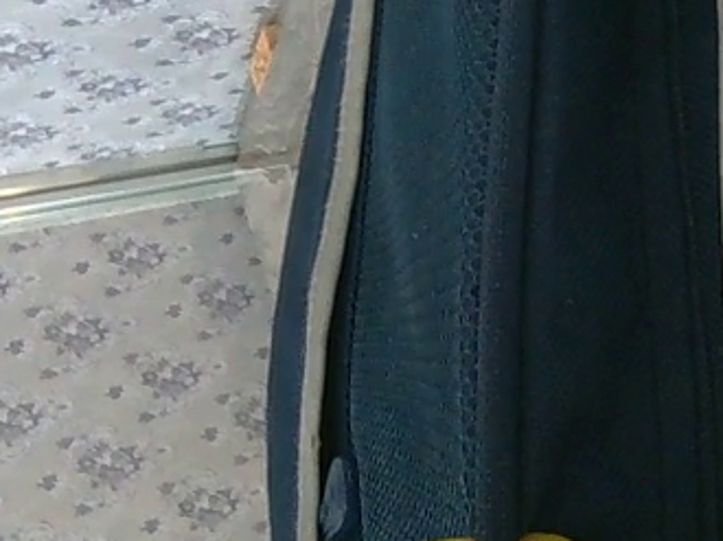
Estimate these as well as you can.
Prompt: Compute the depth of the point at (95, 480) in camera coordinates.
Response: 28.2 in

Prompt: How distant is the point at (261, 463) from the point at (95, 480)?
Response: 5.1 in

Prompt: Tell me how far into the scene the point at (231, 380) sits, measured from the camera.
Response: 30.3 in

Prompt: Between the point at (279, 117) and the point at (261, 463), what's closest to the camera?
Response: The point at (279, 117)

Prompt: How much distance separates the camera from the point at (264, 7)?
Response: 25.2 in

